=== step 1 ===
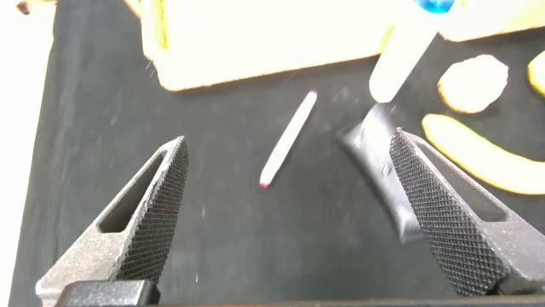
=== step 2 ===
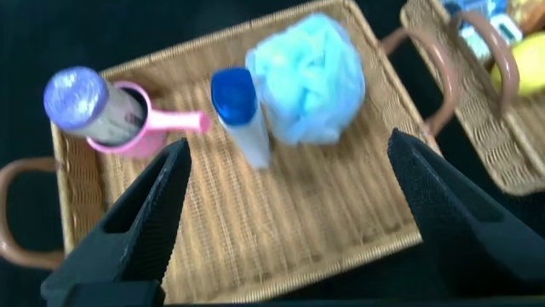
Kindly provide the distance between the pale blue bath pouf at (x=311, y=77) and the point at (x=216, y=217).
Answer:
approximately 7.9 inches
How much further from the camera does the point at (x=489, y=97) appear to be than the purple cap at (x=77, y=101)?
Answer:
approximately 1.8 inches
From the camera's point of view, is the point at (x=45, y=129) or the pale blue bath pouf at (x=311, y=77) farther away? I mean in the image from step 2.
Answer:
the point at (x=45, y=129)
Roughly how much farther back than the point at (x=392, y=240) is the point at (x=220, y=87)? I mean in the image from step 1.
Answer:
approximately 3.9 inches
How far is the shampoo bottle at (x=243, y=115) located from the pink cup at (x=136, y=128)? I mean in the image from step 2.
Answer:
approximately 7.1 inches
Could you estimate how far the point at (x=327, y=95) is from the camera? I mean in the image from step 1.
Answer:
approximately 16.6 inches
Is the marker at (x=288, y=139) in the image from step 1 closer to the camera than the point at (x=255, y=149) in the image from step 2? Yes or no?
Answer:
no
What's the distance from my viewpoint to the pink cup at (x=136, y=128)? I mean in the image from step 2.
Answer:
approximately 12.7 inches
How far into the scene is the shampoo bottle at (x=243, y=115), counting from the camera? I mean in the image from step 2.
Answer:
approximately 8.0 inches
